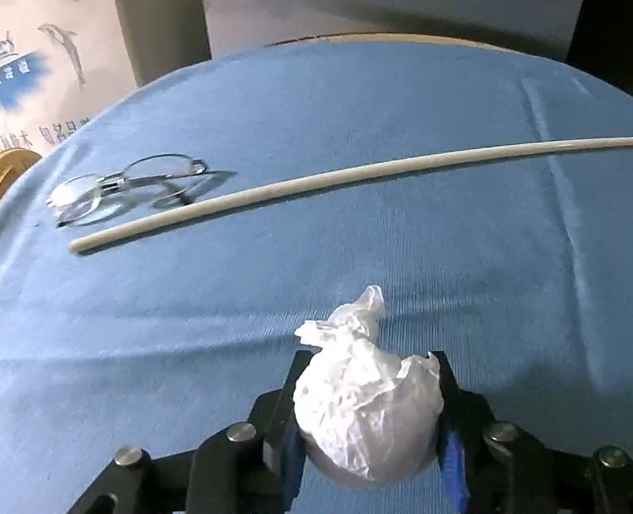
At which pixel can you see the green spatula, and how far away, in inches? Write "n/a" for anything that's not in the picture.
n/a
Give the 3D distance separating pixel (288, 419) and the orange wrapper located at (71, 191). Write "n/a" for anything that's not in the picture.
n/a
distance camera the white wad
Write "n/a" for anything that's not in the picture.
3.2 inches
